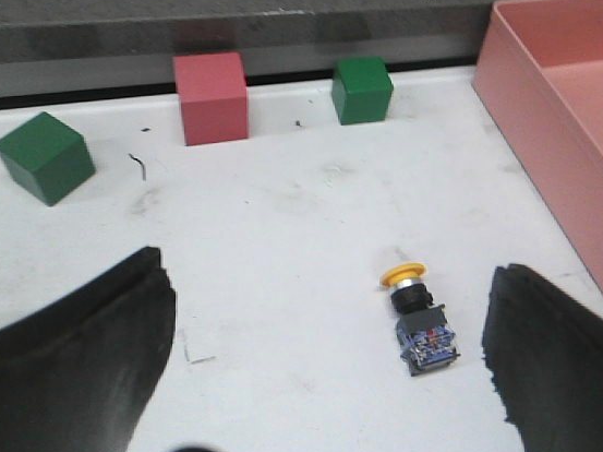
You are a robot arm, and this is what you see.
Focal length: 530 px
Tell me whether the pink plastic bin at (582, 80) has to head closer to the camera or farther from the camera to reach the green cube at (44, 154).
closer
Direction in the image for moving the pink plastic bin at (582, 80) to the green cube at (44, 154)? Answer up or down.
down
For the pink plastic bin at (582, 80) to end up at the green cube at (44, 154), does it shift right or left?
left
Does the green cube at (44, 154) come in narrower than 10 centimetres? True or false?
True
